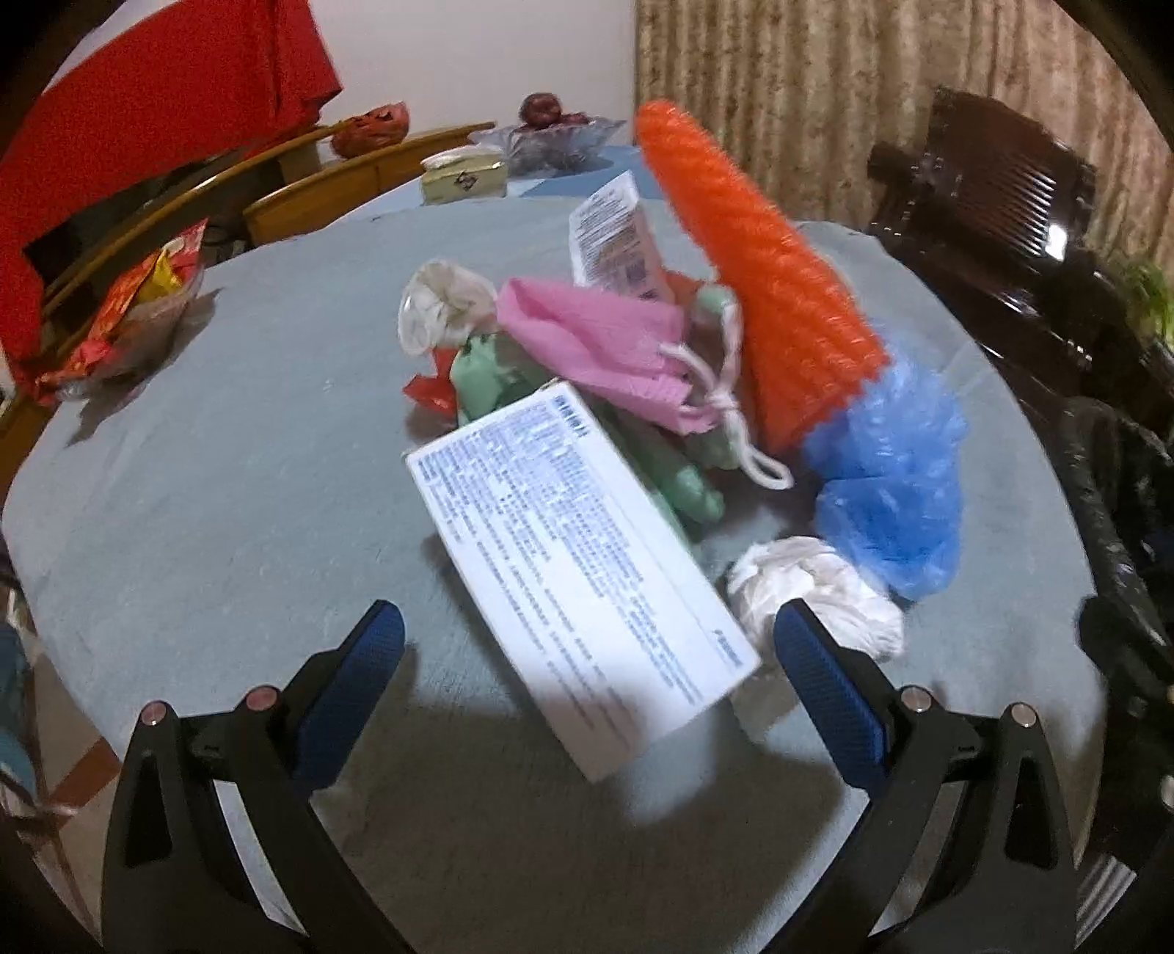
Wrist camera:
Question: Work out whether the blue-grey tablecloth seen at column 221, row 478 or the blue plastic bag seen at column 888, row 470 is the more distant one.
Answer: The blue-grey tablecloth lies farther out.

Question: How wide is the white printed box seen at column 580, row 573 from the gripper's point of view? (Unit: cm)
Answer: Best guess: 5.4 centimetres.

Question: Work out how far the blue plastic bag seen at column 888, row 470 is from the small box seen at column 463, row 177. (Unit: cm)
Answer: Straight line: 60.0 centimetres.

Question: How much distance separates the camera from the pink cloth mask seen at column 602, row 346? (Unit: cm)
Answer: Approximately 13.2 centimetres.

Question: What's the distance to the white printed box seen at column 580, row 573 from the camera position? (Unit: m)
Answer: It's 0.112 metres away.

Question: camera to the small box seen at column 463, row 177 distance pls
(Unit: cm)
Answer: Roughly 48.3 centimetres from the viewpoint.

